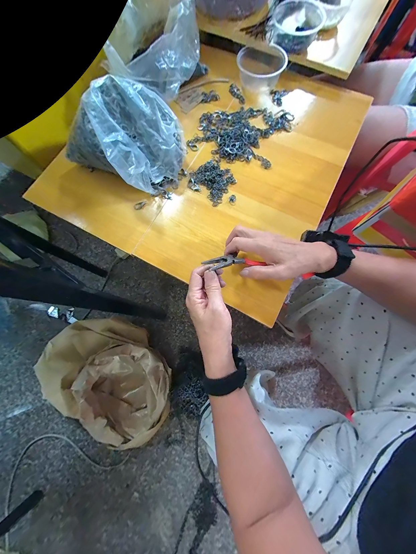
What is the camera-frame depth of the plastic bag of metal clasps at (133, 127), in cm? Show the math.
Edge pixels: (77, 110), (185, 155)
Physical span across the view ≈ 22.7 cm
Span in the image = √((185 − 77)² + (155 − 110)²) = 117 px
Focal length ≈ 190 px
Distance from the camera = focal length × physical span ÷ span in the image = 190 × 22.7 ÷ 117 = 36.9 cm
